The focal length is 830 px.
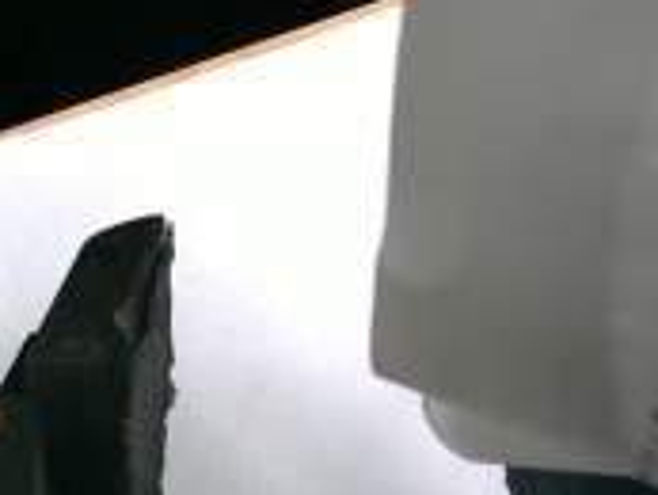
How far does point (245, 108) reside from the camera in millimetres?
363

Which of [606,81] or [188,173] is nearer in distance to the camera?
[606,81]

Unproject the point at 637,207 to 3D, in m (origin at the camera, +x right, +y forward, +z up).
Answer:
(0.017, 0.049, 0.002)

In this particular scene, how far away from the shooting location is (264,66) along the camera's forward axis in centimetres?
38.9

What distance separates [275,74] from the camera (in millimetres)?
384

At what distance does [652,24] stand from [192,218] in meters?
0.270

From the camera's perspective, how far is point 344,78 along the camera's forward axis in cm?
37.6

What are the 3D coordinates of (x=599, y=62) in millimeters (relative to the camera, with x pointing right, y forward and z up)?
(14, 46, 10)

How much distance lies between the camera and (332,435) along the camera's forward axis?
227 mm

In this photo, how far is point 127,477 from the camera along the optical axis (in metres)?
0.080

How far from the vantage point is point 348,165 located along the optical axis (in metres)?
0.323

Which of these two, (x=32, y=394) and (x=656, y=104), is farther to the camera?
(x=32, y=394)

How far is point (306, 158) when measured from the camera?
0.329 meters

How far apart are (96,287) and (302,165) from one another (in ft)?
0.776

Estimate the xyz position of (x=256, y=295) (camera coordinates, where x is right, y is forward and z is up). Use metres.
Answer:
(-0.024, 0.271, -0.016)

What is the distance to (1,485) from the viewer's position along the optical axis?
6.4 cm

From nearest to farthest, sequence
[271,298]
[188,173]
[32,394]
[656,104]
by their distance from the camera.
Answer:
[656,104] < [32,394] < [271,298] < [188,173]

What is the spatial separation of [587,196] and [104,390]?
4.9 cm

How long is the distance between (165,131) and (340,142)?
7.9 centimetres

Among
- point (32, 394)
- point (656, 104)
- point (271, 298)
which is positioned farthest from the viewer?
point (271, 298)

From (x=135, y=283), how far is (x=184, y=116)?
0.280m

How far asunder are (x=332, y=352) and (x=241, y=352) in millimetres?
28
